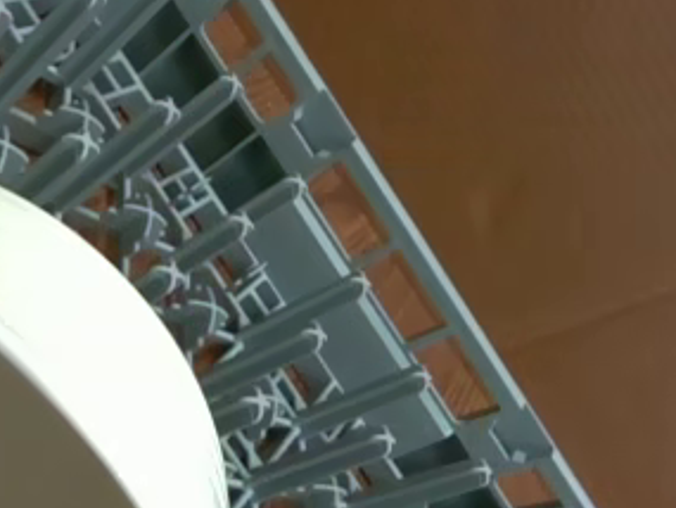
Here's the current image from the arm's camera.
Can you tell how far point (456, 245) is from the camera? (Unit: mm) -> approx. 542mm
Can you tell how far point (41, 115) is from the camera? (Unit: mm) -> approx. 322mm
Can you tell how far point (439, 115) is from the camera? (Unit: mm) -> approx. 517mm
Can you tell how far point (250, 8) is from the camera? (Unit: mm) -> approx. 359mm
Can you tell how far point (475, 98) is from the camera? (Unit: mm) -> approx. 507mm
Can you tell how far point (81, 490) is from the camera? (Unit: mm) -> approx. 118mm
